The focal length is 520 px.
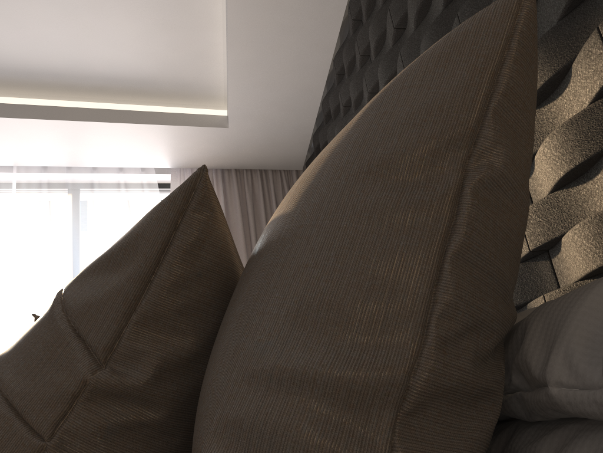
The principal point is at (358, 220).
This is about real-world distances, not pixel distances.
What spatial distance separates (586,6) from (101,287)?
98 centimetres

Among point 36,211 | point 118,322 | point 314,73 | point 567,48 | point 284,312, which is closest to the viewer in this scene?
point 284,312

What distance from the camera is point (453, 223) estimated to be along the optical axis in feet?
1.50

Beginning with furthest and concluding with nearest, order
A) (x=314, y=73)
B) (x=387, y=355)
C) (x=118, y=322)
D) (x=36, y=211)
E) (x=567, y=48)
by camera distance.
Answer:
1. (x=36, y=211)
2. (x=314, y=73)
3. (x=567, y=48)
4. (x=118, y=322)
5. (x=387, y=355)

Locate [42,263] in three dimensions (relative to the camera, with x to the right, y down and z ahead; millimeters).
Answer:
(-1907, 253, 3123)

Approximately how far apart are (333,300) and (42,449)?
362mm

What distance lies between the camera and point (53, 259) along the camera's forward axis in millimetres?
3110

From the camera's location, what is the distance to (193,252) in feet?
1.92

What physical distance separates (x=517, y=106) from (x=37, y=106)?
3070 mm

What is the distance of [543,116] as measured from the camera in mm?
1158

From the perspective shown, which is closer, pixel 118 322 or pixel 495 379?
pixel 495 379

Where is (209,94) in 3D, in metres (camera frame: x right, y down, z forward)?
(-0.92, -0.78, 3.18)

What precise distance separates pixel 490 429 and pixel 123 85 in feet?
10.1

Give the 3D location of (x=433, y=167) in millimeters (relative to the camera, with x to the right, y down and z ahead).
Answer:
(69, -49, 472)

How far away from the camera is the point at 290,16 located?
244cm

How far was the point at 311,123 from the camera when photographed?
3365mm

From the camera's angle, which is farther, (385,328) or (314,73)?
(314,73)

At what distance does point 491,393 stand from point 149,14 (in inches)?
103

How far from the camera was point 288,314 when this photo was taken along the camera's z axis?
0.44m

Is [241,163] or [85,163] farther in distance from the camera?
[241,163]

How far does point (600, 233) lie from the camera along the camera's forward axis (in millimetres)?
973

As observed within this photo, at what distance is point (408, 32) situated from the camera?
6.15 ft

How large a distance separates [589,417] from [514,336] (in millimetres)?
143
